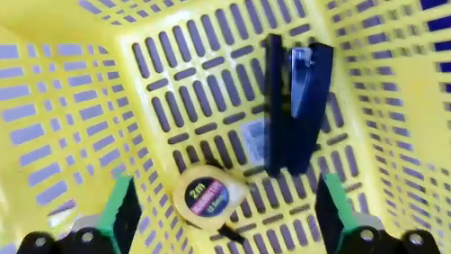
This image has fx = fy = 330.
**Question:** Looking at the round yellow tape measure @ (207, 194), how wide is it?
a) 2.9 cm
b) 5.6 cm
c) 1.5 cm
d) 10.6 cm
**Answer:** b)

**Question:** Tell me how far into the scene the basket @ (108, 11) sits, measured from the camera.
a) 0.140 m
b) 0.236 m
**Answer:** b)

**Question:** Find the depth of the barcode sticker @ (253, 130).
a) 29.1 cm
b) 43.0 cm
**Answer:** a)

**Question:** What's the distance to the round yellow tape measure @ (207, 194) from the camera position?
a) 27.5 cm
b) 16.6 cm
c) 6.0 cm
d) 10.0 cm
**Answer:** a)

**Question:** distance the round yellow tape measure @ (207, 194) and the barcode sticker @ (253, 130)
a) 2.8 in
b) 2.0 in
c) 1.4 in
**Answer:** a)

